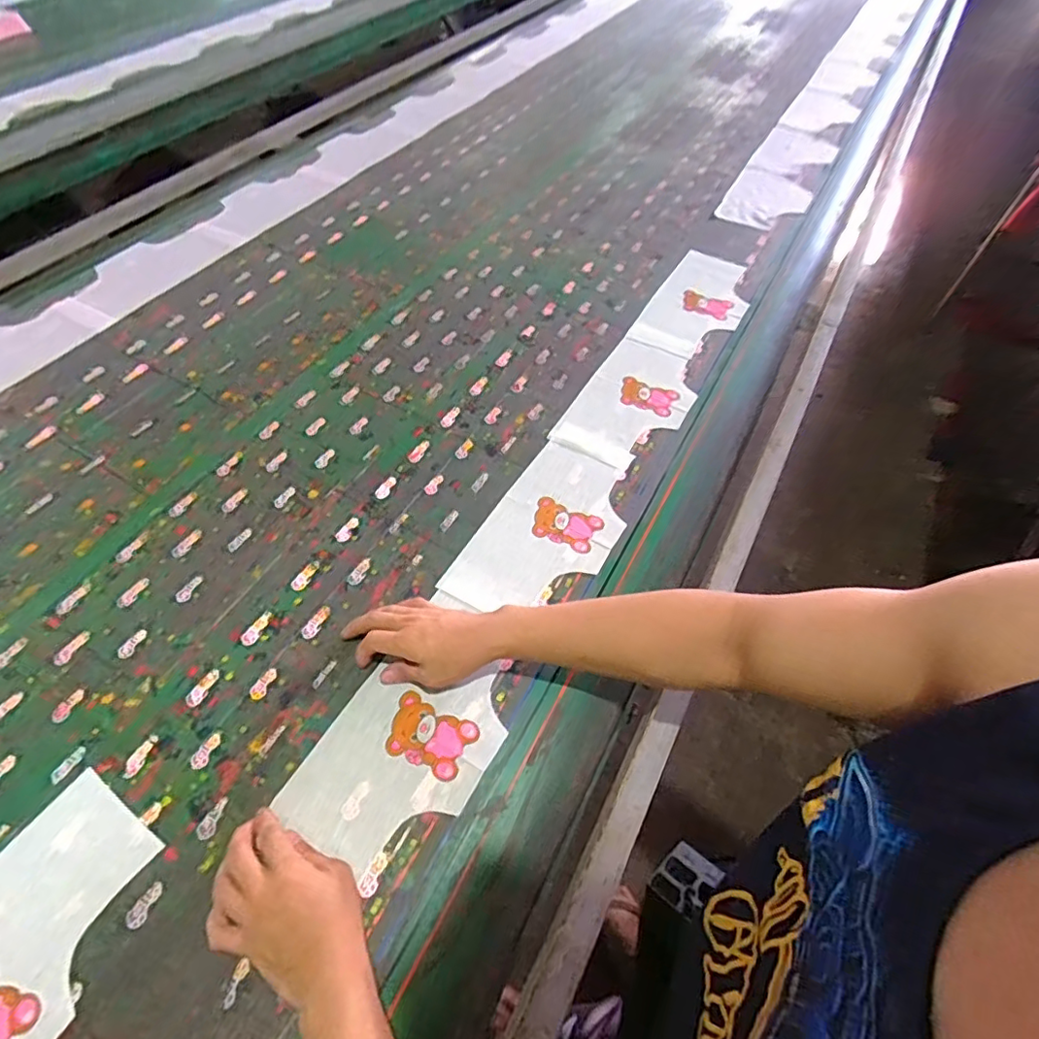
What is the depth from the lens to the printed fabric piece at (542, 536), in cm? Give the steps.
Opposite edges: (594, 459), (477, 611)
True size across the view ≈ 23.8 cm
Size in the image = sqrt((594 - 477)^2 + (611 - 459)^2) = 192 px
Focal length ≈ 560 px
Distance = focal length * true size / size in the image = 560 * 23.8 / 192 = 69.4 cm
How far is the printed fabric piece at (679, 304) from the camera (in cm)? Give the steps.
Opposite edges: (730, 262), (666, 351)
True size across the view ≈ 19.3 cm
Size in the image = sqrt((730 - 666)^2 + (351 - 262)^2) = 110 px
Distance = focal length * true size / size in the image = 560 * 19.3 / 110 = 98.3 cm
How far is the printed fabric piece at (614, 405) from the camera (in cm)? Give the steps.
Opposite edges: (673, 354), (594, 458)
True size across the view ≈ 19.4 cm
Size in the image = sqrt((673 - 594)^2 + (458 - 354)^2) = 131 px
Distance = focal length * true size / size in the image = 560 * 19.4 / 131 = 82.9 cm
